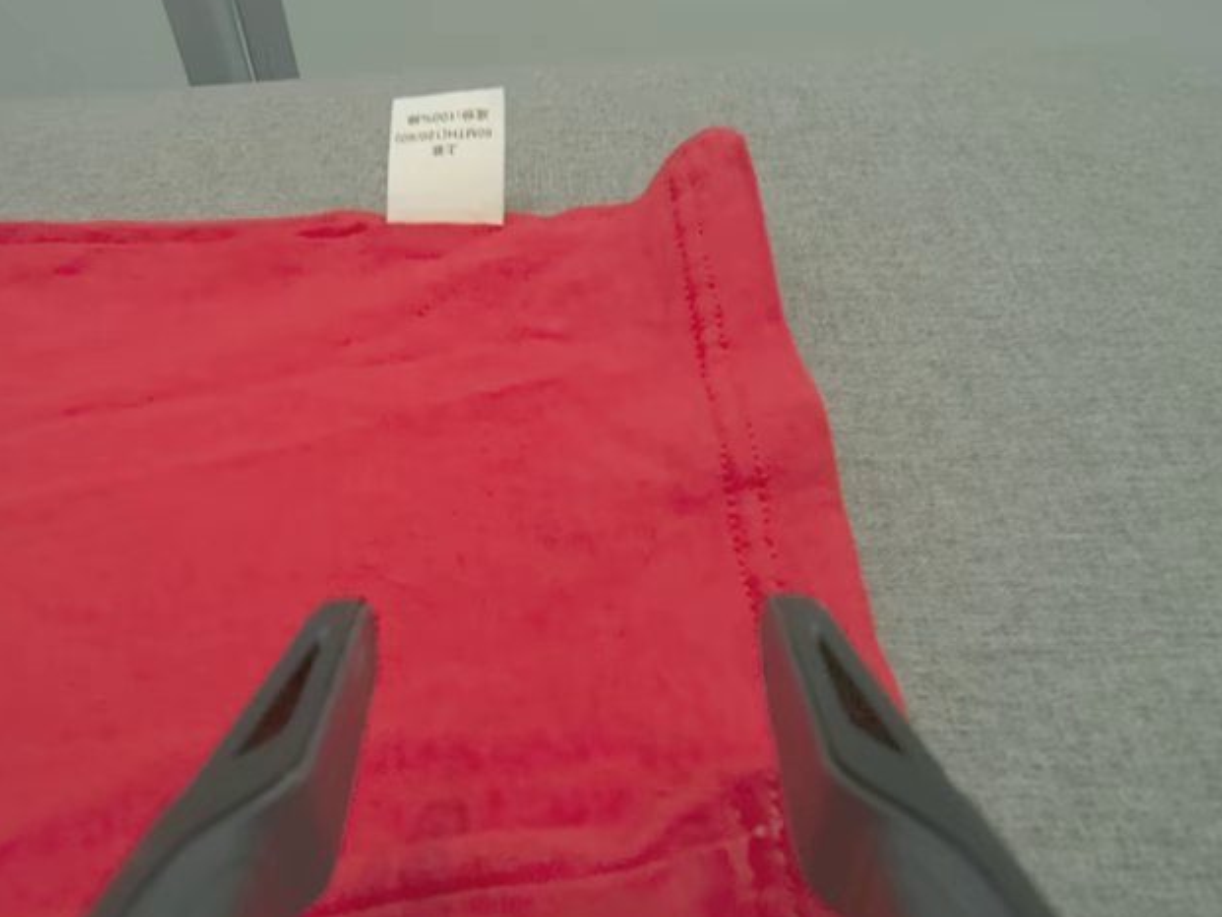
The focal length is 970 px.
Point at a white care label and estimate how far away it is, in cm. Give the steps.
Location: (447, 154)
Endpoints: (388, 155), (504, 155)
Size in pixels = 504 - 388 = 116 px
True size ≈ 2.6 cm
Distance = focal length × true size / size in pixels = 970 × 2.6 / 116 = 21.7 cm
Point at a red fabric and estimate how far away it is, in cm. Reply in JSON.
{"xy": [158, 416], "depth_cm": 18.4}
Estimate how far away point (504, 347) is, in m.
0.193
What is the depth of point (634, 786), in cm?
12.9
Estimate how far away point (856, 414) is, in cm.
18.1
